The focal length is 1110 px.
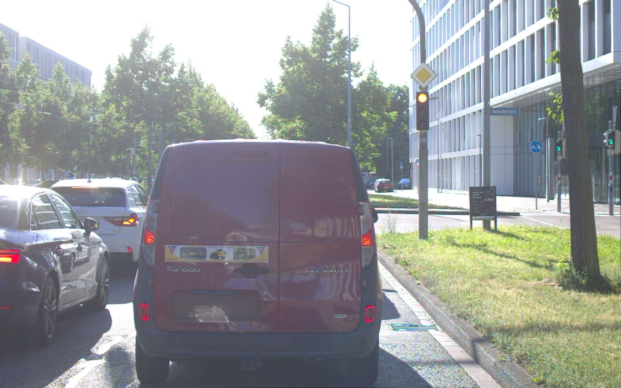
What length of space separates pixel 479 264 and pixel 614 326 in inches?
269

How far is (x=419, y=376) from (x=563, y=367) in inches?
45.7

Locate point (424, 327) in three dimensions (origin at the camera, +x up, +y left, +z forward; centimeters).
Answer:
(-144, -122, 1166)

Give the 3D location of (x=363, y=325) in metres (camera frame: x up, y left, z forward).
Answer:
(-0.91, -0.37, 7.51)

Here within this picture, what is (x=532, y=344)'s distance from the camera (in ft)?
30.2

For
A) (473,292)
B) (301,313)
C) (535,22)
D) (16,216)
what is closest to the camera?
(301,313)

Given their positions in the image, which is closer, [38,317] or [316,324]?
[316,324]

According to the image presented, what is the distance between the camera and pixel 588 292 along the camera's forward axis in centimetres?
1330

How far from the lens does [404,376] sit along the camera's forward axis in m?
8.68

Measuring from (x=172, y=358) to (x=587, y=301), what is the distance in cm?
652

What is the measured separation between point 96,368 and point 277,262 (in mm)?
2130

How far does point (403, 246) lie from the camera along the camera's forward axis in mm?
21182

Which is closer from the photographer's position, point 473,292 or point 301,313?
point 301,313

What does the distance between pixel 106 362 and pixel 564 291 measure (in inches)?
254

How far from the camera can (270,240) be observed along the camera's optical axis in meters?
7.47

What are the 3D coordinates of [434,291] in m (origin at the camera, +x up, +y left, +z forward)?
(-1.25, -1.56, 13.74)

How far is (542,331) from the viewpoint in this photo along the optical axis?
996 cm

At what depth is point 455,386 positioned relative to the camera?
27.4ft

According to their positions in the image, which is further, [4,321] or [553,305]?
[553,305]

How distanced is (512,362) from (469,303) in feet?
12.0

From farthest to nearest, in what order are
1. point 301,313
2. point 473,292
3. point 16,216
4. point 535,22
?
1. point 535,22
2. point 473,292
3. point 16,216
4. point 301,313

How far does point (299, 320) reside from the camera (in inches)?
293

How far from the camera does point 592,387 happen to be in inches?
287
